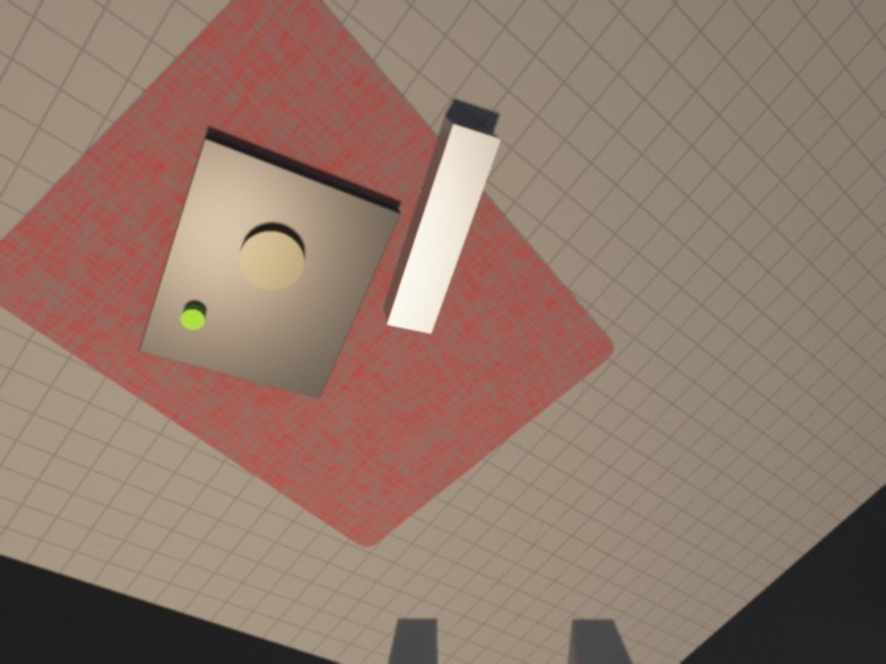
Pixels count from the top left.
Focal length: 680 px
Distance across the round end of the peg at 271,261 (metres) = 0.034 m
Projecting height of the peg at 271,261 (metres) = 0.008 m
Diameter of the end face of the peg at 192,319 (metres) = 0.012 m
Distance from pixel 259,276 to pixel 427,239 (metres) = 0.095 m
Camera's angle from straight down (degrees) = 31 degrees
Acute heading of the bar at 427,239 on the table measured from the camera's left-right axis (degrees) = 71 degrees
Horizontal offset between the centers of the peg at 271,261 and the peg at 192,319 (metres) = 0.056 m
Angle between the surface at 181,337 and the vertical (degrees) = 90 degrees
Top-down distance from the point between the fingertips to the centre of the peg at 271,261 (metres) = 0.064 m
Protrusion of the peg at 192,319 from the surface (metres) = 0.007 m
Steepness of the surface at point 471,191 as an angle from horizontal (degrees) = 0 degrees
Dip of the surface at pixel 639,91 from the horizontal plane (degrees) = 0 degrees
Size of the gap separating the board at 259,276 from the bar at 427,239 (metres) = 0.010 m
